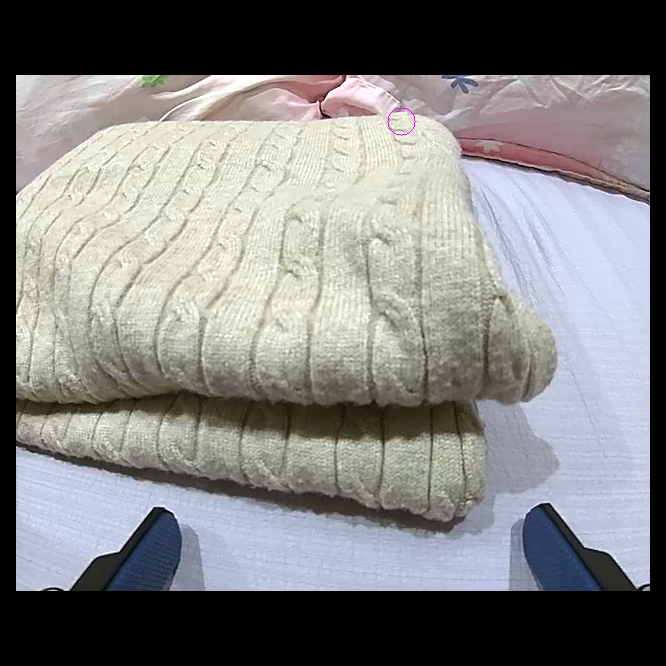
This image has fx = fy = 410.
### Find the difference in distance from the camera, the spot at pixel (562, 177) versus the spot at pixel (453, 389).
approximately 0.195 m

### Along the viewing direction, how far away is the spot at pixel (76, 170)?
approximately 0.154 m

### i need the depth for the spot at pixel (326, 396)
approximately 0.090 m

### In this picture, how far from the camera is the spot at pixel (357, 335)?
approximately 0.086 m

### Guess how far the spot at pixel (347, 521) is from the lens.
approximately 0.105 m

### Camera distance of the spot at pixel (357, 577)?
approximately 0.094 m

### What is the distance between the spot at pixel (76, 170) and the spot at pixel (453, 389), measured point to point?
approximately 0.184 m

